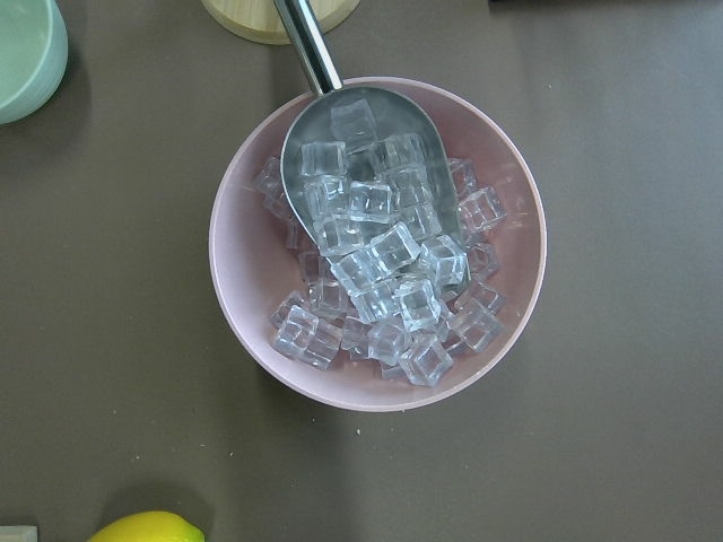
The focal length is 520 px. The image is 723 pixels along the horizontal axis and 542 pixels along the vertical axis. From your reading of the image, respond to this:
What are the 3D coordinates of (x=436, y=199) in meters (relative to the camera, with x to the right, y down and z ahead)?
(0.045, -0.043, 0.317)

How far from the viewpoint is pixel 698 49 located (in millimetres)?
402

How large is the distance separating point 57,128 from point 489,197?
34.9 centimetres

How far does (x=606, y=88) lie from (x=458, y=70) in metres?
0.115

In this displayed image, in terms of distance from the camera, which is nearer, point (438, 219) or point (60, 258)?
point (438, 219)

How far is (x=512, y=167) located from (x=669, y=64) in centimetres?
19.7

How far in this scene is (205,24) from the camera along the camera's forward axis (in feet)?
1.397

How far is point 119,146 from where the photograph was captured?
1.380 feet

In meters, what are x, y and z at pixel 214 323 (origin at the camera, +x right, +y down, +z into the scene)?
(-0.115, 0.042, 0.406)

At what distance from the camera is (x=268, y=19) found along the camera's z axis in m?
0.411

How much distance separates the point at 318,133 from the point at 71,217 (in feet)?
0.768

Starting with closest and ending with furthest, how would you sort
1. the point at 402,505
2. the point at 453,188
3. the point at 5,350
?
the point at 453,188
the point at 402,505
the point at 5,350

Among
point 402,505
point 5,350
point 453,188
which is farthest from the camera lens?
point 5,350

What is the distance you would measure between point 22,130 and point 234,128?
17.7cm

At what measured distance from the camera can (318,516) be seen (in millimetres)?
390

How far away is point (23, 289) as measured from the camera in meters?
0.415

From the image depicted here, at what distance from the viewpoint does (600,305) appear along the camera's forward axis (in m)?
0.391

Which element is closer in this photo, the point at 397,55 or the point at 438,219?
the point at 438,219

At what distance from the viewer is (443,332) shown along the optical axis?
0.320 m

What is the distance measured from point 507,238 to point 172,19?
32.3 cm

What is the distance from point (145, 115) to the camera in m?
0.422

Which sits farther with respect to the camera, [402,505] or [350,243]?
[402,505]

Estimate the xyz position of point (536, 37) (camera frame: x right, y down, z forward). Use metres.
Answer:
(0.136, -0.182, 0.410)
